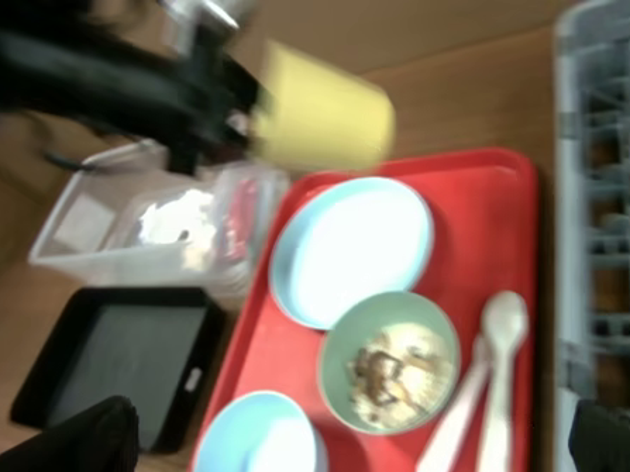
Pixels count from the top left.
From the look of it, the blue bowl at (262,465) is 42 centimeters from the camera.
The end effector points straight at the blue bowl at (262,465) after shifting 8 centimeters left and 28 centimeters down.
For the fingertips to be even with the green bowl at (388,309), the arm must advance 28 centimeters.
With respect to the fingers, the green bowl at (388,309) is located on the right.
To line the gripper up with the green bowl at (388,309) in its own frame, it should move 3 centimeters right and 15 centimeters down.
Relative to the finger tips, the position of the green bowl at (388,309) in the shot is higher.
